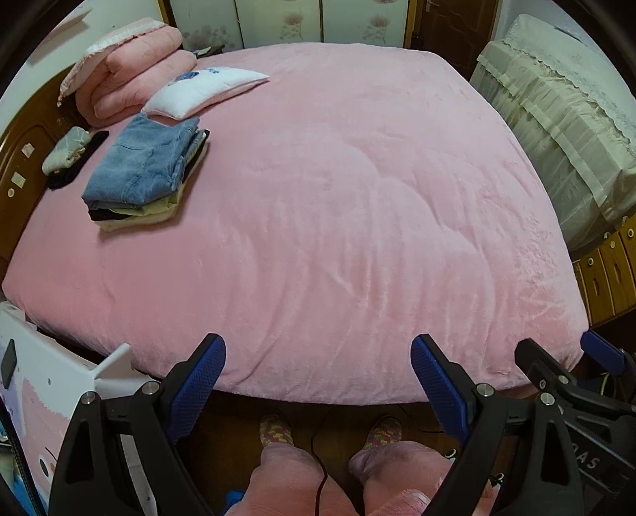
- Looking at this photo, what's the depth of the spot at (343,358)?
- 35.6 cm from the camera.
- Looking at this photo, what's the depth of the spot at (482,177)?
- 46.9 cm from the camera.
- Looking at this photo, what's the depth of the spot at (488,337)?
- 33.7 cm from the camera.
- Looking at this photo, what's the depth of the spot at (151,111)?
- 71.8 cm from the camera.
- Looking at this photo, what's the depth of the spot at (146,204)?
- 45.5 cm from the camera.
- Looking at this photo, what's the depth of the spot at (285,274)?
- 40.1 cm from the camera.
